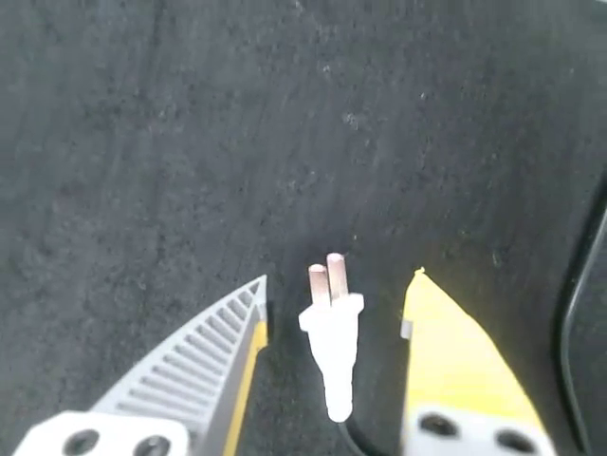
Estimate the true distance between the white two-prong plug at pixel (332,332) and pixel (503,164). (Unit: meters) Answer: Roughly 0.084 meters.
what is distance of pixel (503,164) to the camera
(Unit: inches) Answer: Roughly 6.0 inches.
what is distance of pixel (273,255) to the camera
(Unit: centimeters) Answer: Roughly 14.8 centimeters.
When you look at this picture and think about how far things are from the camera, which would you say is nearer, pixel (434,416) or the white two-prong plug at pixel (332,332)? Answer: Pixel (434,416).
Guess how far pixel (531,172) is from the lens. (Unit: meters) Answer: Roughly 0.154 meters.
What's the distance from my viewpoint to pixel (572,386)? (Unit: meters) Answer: Roughly 0.157 meters.
